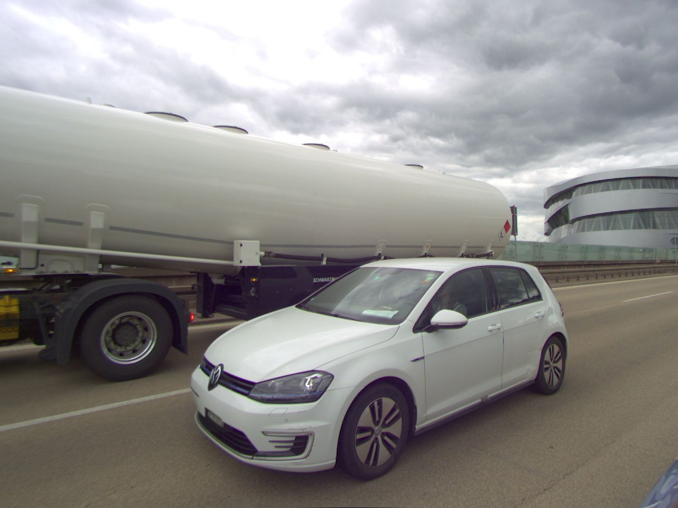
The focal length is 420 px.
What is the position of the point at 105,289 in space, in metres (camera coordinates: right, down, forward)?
(-2.98, 0.44, 5.52)

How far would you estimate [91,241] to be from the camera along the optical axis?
5.33 metres

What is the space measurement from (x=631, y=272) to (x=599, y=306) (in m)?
20.2

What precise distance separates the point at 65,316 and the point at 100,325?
1.35 ft

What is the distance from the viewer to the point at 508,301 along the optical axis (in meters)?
4.80

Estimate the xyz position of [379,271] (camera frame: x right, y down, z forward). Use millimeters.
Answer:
(450, 184, 4592)

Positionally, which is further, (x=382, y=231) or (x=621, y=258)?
(x=621, y=258)

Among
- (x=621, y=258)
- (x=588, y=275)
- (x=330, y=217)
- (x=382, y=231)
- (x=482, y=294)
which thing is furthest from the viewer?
(x=621, y=258)

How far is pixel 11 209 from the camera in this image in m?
4.64

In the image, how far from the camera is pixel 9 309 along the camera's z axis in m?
4.95

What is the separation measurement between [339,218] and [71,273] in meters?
3.80

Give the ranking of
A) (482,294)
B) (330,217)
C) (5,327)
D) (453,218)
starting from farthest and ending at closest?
(453,218) → (330,217) → (5,327) → (482,294)

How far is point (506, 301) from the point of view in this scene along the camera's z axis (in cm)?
479

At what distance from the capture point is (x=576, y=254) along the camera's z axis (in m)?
24.3

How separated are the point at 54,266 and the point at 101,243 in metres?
0.98

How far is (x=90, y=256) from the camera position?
18.1 ft

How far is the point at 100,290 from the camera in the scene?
220 inches

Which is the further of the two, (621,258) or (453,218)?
(621,258)

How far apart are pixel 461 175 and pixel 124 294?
25.7 feet

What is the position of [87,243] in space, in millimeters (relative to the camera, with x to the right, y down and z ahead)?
(-3099, -128, 5318)

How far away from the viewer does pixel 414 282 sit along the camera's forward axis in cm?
490

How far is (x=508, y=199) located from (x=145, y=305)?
28.9 feet

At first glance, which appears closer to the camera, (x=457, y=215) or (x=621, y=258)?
(x=457, y=215)
